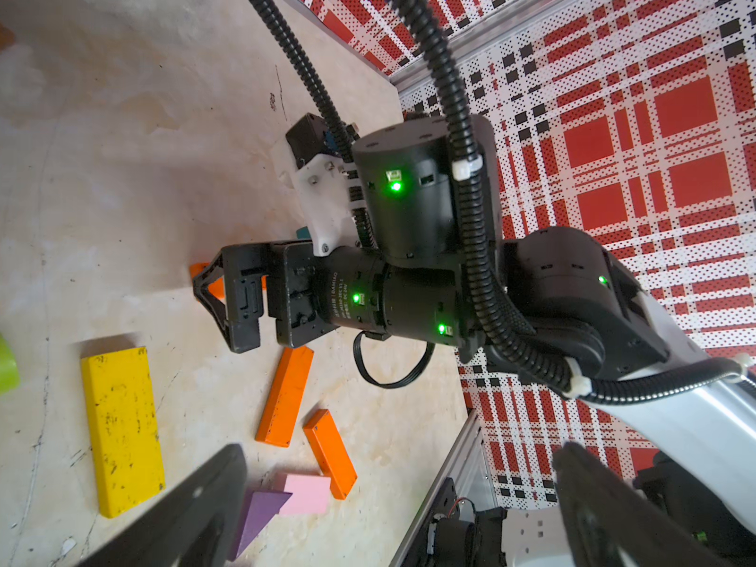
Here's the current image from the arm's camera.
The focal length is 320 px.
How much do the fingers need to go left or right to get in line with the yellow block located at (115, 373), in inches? 6.8 left
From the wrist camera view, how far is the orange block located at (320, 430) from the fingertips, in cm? 26.3
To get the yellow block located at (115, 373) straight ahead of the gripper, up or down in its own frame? down
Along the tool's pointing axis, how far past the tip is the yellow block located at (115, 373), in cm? 8.8
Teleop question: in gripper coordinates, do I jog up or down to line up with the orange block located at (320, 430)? down
